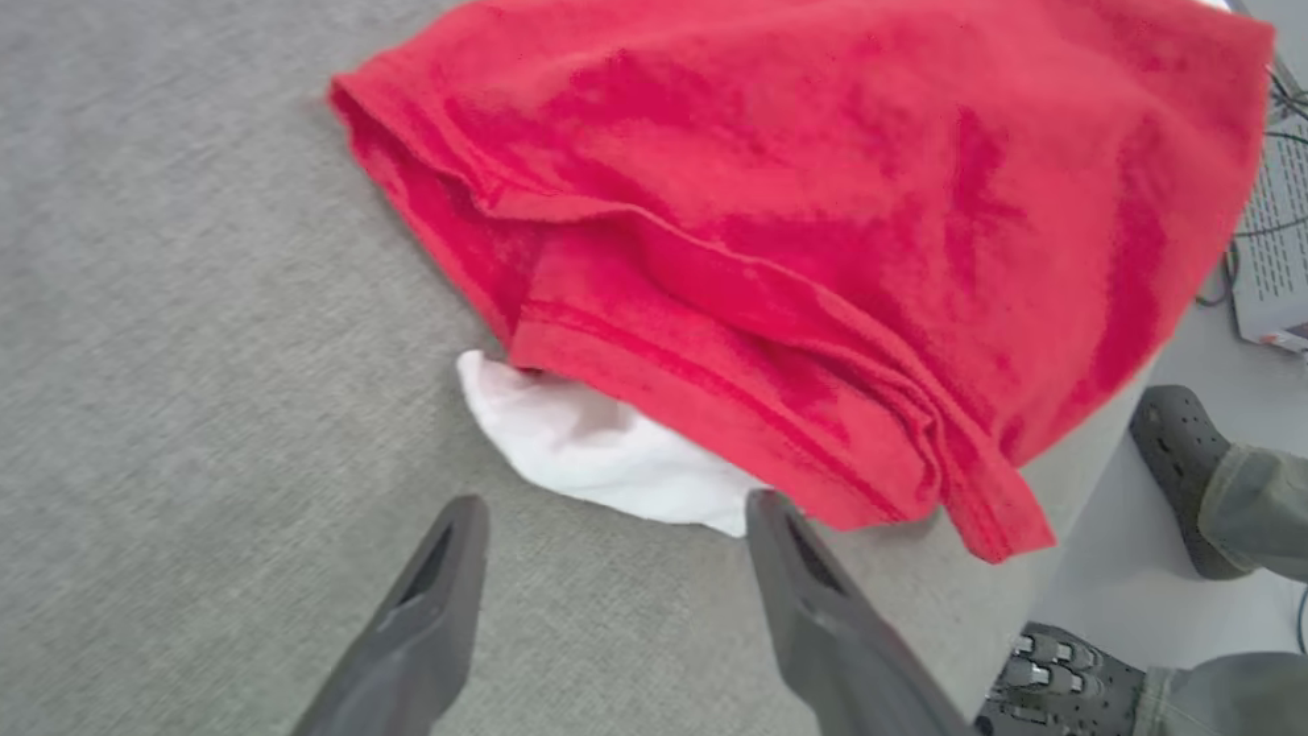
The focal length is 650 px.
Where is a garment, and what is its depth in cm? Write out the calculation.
Pixel: (822, 202)
Endpoints: (389, 51), (1176, 318)
Apparent size = √((1176 − 389)² + (318 − 51)²) = 831 px
Physical size ≈ 23.2 cm
Depth = focal length × physical size ÷ apparent size = 650 × 23.2 ÷ 831 = 18.1 cm
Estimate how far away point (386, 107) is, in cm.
17.1
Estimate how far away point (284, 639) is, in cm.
15.2
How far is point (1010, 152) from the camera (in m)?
0.18
